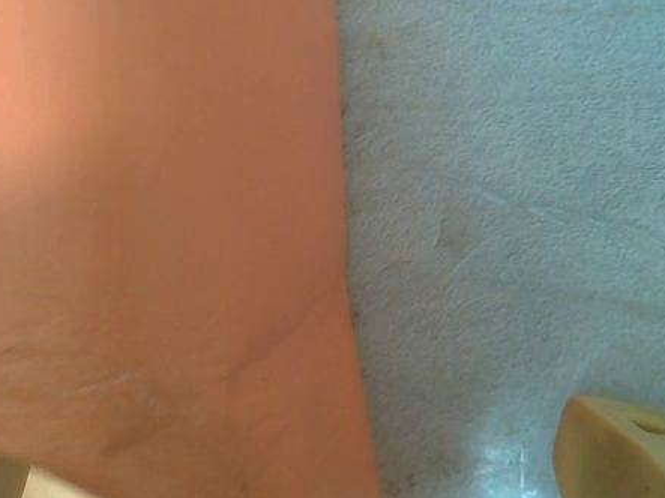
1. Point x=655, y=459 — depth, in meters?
0.075m
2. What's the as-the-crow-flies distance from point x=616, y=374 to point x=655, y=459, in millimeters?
24mm
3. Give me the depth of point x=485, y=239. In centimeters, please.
10.2cm
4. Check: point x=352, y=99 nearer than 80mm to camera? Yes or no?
No
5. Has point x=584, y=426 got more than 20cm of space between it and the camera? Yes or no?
No
